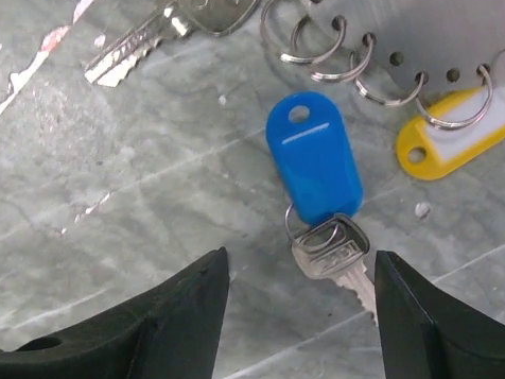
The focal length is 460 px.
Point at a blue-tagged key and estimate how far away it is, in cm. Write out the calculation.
Pixel: (309, 145)
Opposite edges: (294, 95), (330, 217)
Span in the image = sqrt((330 - 294)**2 + (217 - 95)**2) = 127 px
Real span ~ 3.9 cm
Distance = focal length * real span / span in the image = 460 * 3.9 / 127 = 14.1 cm
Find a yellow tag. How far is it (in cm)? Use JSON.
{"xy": [434, 151], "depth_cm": 14.8}
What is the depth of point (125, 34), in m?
0.126
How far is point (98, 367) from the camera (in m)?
0.062
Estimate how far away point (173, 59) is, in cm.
13.1
